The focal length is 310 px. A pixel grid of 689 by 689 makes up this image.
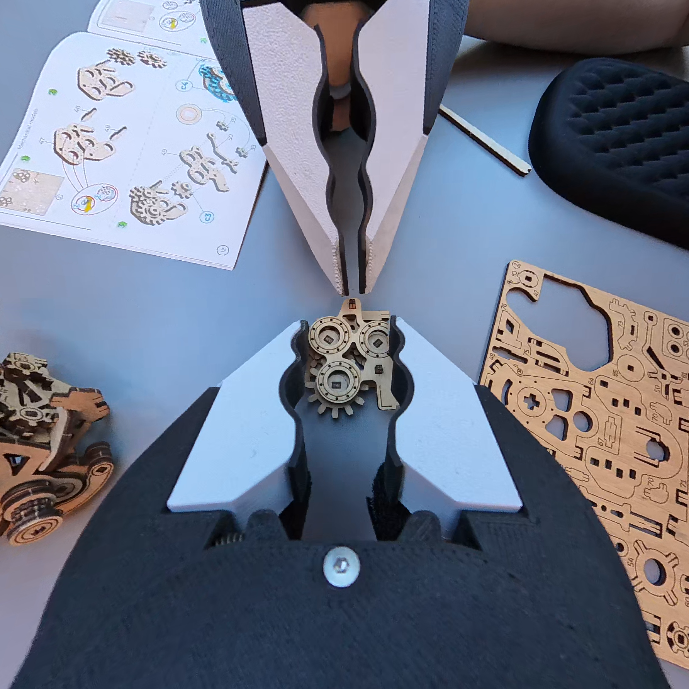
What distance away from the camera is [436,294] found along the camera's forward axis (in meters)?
0.175

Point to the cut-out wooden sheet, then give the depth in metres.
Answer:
(622, 441), 0.153 metres

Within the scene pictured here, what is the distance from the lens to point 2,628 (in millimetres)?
118

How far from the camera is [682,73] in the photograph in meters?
0.248

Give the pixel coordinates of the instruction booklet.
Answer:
(112,148)

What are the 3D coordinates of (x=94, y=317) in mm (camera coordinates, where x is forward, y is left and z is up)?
(158, 125, 13)

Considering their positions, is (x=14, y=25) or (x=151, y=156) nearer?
(x=151, y=156)

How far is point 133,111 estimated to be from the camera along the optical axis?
0.641 ft

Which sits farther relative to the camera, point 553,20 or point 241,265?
point 553,20

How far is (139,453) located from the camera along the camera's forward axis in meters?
0.140

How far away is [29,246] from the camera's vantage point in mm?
167

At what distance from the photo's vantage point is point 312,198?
0.125 m

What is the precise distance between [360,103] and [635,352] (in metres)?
0.189

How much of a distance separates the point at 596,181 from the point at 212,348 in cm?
24.4

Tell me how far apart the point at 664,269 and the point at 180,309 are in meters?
0.286

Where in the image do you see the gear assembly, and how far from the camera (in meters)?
[347,367], 0.143 meters

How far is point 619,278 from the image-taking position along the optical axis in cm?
18.6

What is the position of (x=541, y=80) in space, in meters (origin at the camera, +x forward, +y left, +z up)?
(0.235, -0.148, 0.199)

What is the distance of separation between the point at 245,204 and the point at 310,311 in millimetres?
77

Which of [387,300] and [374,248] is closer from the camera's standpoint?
[374,248]
